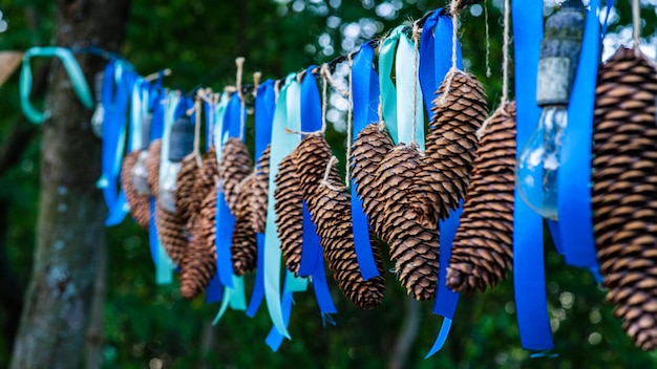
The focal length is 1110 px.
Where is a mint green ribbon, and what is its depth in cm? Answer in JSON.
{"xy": [276, 157], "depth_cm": 98.3}
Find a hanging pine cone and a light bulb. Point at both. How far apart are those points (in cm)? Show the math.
Hanging pine cone: pixel (487, 211), depth ≈ 67.5 cm
Light bulb: pixel (543, 161), depth ≈ 66.9 cm
Gap in the image plane ≈ 4.4 cm
Depth gap = 67.5 - 66.9 = 0.6 cm
Distance = √(gap in the image plane² + depth gap²) = √(4.4² + 0.6²) = 4.4 cm
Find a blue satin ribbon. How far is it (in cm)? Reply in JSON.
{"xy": [429, 84], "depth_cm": 84.9}
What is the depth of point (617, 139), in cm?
62.8
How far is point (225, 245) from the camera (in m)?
1.03
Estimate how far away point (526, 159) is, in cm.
66.9
